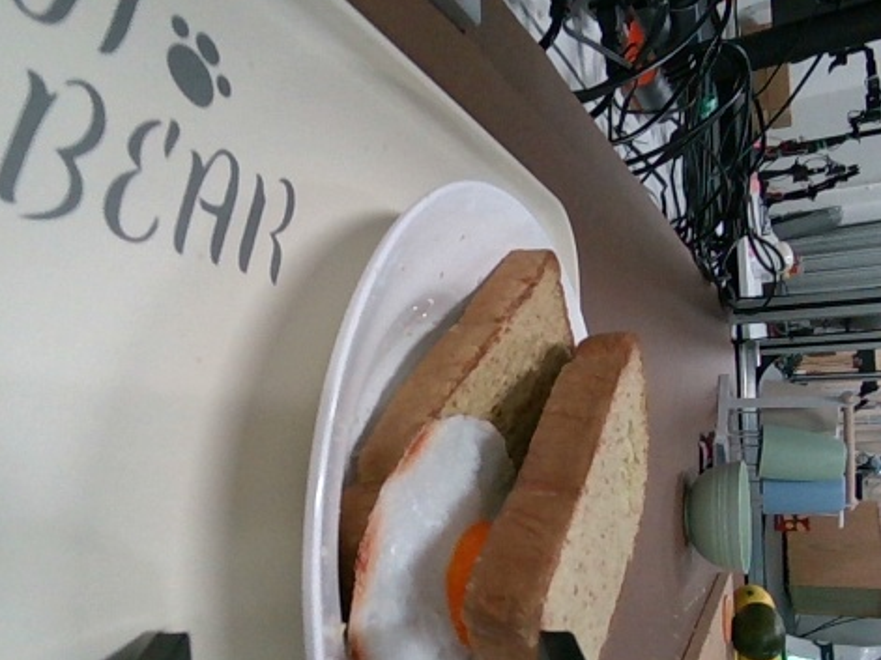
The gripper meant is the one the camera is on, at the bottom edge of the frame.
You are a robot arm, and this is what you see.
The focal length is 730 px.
Is the pointing axis of your fingers within 0.025 m of the fried egg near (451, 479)?
(a) Yes
(b) No
(b) No
Lining up with the brown slice near (550, 567) — what's the left/right and up/down move for the gripper?
(a) left by 0.045 m, up by 0.015 m
(b) right by 0.045 m, up by 0.015 m
(b) right by 0.045 m, up by 0.015 m
my fingertips and the plate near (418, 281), less than 0.2 m apart?
(a) Yes
(b) No
(a) Yes
if the hand moves 0.04 m straight ahead, does it still fall short of the brown slice near (550, 567)
(a) Yes
(b) No
(b) No
distance camera the fried egg
(a) 0.099 m
(b) 0.206 m
(b) 0.206 m
